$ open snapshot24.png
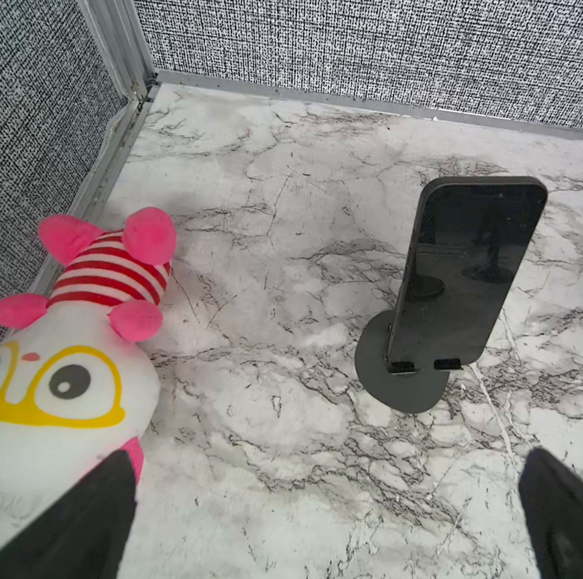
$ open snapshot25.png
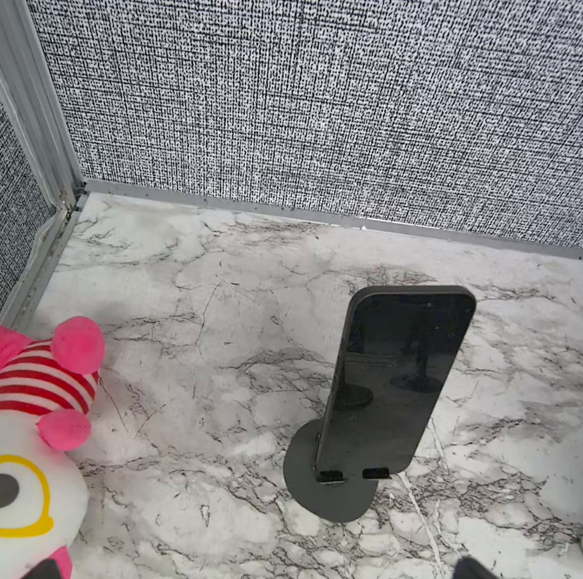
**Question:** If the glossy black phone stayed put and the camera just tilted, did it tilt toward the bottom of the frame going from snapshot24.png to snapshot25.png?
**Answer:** no

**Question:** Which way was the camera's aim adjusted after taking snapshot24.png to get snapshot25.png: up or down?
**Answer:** up

